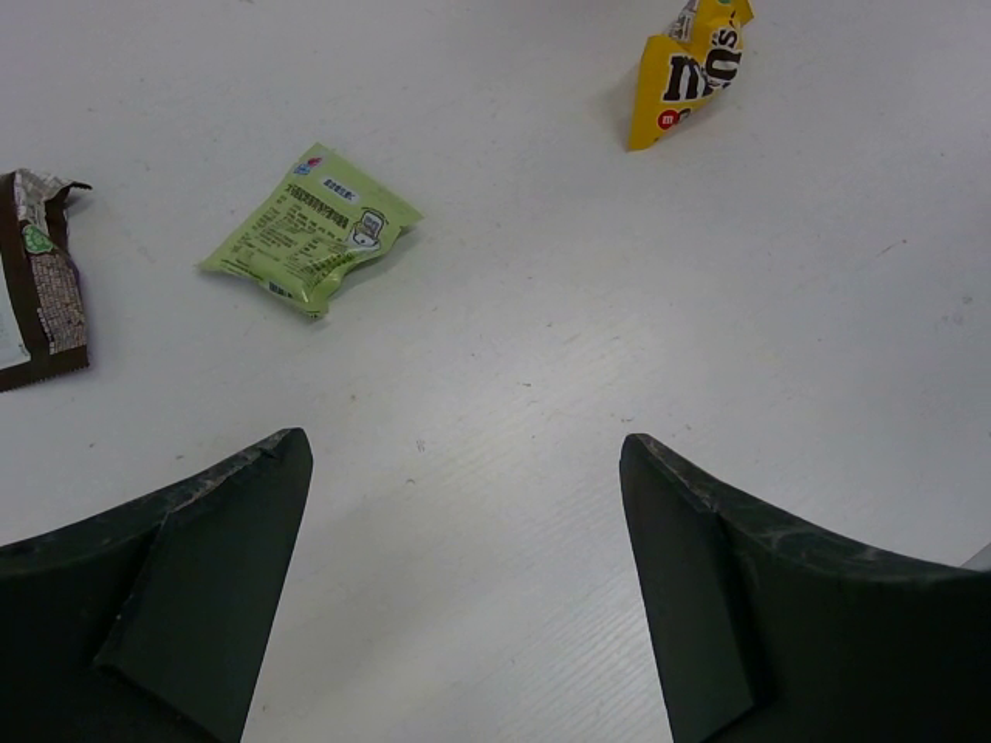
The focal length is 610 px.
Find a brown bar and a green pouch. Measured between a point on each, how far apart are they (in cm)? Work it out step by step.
Brown bar: at (42, 279), depth ≈ 32.2 cm
Green pouch: at (312, 228), depth ≈ 35.2 cm
Difference in the image plane ≈ 14.1 cm
Depth difference = 35.2 − 32.2 = 3.0 cm
Straight-line distance = √(difference in the image plane² + depth difference²) = √(14.1² + 3.0²) = 14.4 cm
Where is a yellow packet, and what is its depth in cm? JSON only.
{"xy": [686, 73], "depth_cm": 35.0}
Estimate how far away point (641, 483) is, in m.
0.130
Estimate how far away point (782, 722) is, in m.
0.072
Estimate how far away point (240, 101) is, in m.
0.385
